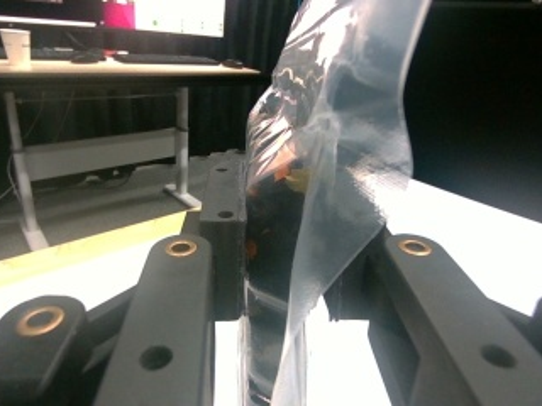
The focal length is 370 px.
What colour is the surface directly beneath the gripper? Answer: White
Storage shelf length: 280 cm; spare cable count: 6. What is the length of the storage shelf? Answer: 280 cm
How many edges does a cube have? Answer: 12 edges
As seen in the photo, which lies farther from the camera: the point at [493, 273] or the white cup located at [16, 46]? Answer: the white cup located at [16, 46]
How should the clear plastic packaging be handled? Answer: Grip it gently to avoid tearing it
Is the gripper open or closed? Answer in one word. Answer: Closed
